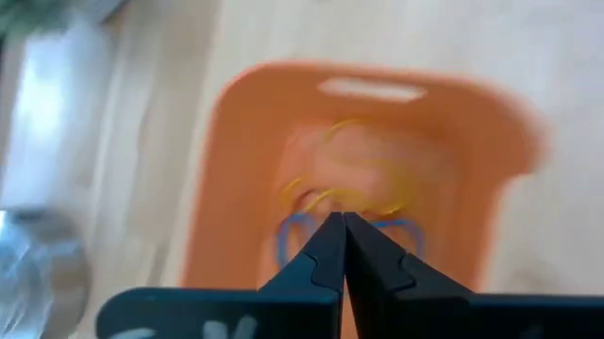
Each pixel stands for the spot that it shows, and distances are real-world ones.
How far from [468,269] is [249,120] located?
0.15 m

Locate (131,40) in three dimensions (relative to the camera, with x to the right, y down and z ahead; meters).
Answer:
(-0.151, -0.115, 0.264)

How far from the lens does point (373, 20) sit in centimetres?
21.1

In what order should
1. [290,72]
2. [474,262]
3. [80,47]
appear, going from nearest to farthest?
1. [290,72]
2. [474,262]
3. [80,47]

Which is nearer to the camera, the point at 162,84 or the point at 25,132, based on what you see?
the point at 162,84

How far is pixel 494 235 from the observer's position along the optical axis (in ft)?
0.61

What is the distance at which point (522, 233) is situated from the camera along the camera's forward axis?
182 mm

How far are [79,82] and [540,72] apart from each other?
36.3 cm

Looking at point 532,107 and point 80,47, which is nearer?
point 532,107

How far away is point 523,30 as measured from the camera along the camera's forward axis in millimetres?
186

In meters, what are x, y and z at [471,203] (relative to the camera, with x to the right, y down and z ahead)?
(0.098, 0.018, 0.178)

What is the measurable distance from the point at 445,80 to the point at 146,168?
23.3 centimetres

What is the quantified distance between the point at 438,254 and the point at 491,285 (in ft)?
0.12

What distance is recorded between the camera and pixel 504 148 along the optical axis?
0.14 metres

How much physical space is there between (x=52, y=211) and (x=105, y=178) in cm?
6.8

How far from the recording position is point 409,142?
0.653ft

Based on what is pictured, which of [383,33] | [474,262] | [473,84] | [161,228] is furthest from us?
[161,228]

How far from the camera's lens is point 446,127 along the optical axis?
0.17 metres

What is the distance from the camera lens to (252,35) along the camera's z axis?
9.21 inches

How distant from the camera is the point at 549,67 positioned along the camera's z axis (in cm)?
18.2

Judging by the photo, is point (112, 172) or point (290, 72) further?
point (112, 172)

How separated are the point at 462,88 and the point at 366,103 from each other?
53mm

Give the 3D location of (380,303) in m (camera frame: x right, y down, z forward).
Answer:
(0.016, 0.027, 0.064)
